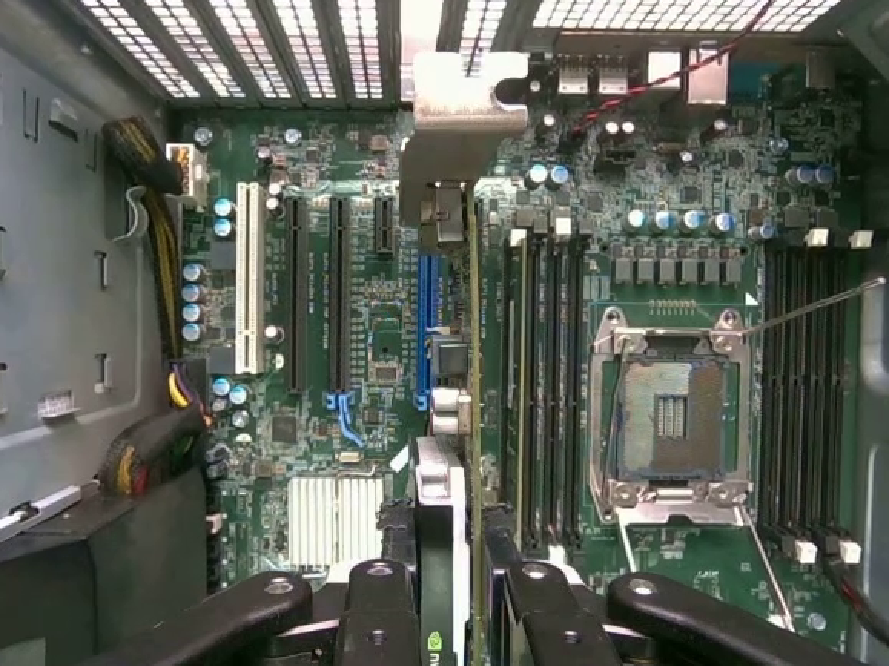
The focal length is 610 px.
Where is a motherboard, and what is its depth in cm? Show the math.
Position in the image: (662, 439)
Endpoints: (184, 328), (855, 361)
Size in pixels = sqrt((855 - 184)^2 + (361 - 328)^2) = 672 px
Actual size ≈ 31.6 cm
Distance from the camera = focal length * actual size / size in pixels = 610 * 31.6 / 672 = 28.7 cm
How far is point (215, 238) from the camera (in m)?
0.277
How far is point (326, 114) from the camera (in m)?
0.281
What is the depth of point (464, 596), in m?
0.134
